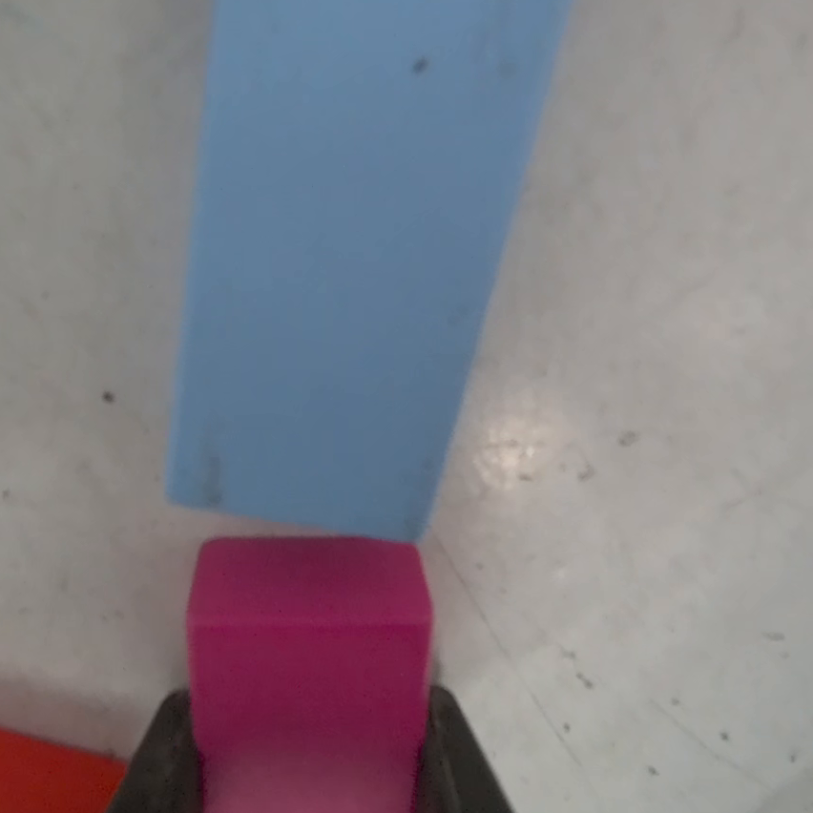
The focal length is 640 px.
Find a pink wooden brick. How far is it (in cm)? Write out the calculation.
Pixel: (310, 617)
Edges: (196, 736), (422, 736)
Apparent span = 422 - 196 = 226 px
True span ≈ 2.6 cm
Distance from the camera = focal length · true span / apparent span = 640 · 2.6 / 226 = 7.4 cm
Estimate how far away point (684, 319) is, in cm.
7.6
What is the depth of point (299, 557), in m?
0.078
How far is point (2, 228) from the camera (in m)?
0.072
